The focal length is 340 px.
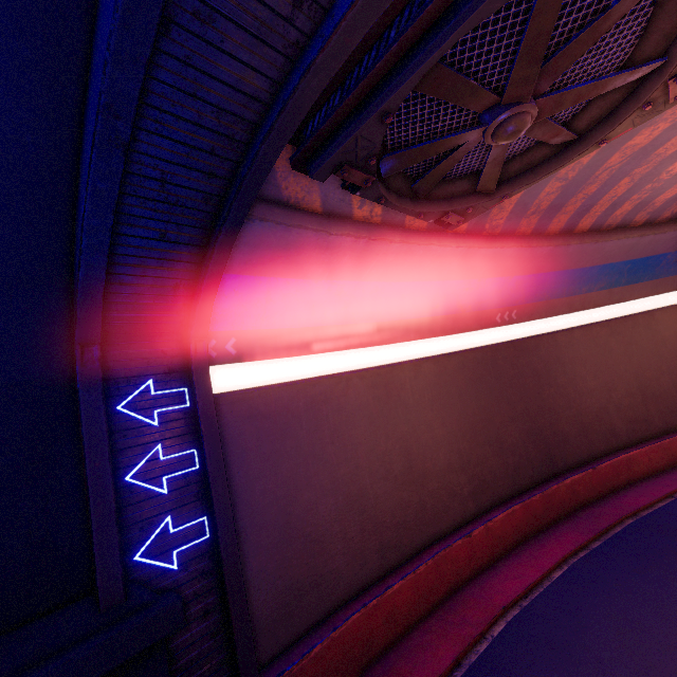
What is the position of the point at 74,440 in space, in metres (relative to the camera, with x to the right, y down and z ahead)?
(-4.92, 1.90, 6.31)

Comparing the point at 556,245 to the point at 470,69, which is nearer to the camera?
the point at 470,69

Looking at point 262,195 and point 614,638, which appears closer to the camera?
point 262,195

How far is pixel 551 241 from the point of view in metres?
14.1

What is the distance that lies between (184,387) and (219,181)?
4.58 meters

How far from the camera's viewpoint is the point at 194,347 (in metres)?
7.88

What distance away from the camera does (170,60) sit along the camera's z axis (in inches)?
167

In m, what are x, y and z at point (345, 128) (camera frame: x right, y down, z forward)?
(0.11, -3.34, 5.39)

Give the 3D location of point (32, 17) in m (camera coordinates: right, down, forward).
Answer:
(-3.51, -3.68, 3.88)

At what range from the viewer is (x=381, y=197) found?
7.31 metres

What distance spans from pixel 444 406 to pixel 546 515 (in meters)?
6.05

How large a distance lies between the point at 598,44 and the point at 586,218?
1042cm

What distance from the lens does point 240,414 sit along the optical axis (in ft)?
29.8

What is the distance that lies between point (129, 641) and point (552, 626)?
32.5 feet

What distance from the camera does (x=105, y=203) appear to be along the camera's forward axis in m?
5.21

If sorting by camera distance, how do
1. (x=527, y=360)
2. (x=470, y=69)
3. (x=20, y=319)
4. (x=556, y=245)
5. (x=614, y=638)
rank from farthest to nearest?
(x=527, y=360)
(x=556, y=245)
(x=614, y=638)
(x=20, y=319)
(x=470, y=69)

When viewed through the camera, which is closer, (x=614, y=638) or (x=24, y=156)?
(x=24, y=156)

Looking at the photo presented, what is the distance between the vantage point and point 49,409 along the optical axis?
6.19m

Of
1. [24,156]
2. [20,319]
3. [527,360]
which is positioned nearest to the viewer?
[24,156]

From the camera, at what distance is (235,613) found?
7031mm

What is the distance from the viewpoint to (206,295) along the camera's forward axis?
7.55 metres

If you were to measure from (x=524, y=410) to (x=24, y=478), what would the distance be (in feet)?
55.5

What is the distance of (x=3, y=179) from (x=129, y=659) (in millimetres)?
7654
